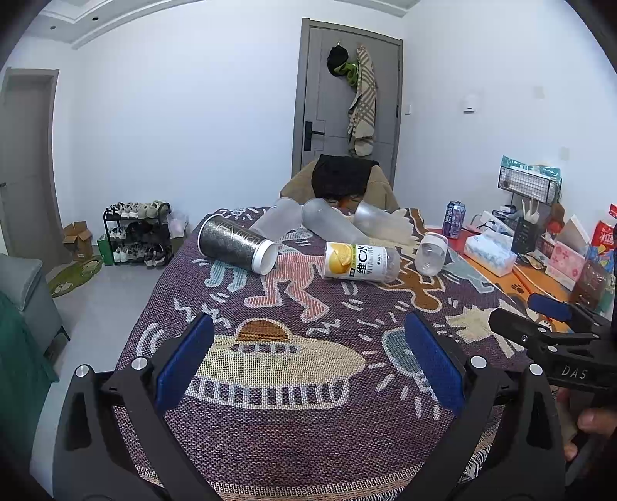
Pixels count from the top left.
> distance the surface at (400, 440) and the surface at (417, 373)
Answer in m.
The actual distance between the surface at (400, 440) and the surface at (417, 373) is close to 0.09 metres.
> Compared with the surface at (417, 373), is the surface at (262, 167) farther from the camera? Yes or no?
yes
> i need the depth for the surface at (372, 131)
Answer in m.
Along the camera's viewing axis, the surface at (372, 131) is 1.62 metres out.
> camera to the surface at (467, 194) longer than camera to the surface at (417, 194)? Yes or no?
no
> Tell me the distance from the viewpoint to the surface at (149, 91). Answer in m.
The surface at (149, 91) lies at roughly 1.30 metres from the camera.
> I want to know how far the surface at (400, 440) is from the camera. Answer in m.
By my estimate, the surface at (400, 440) is 0.16 metres from the camera.
